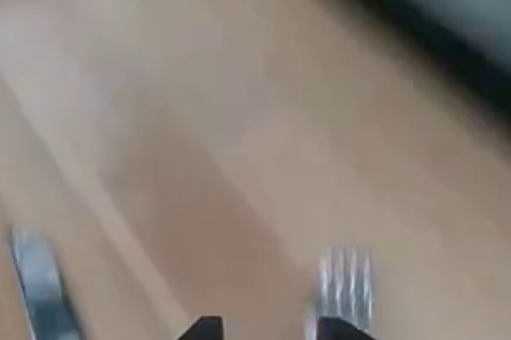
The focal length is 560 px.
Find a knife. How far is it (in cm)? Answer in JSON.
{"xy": [50, 332], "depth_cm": 23.0}
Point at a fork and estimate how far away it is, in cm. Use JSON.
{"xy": [340, 290], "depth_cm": 21.2}
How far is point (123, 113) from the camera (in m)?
0.27
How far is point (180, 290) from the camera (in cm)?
22.7
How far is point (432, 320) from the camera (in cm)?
20.1
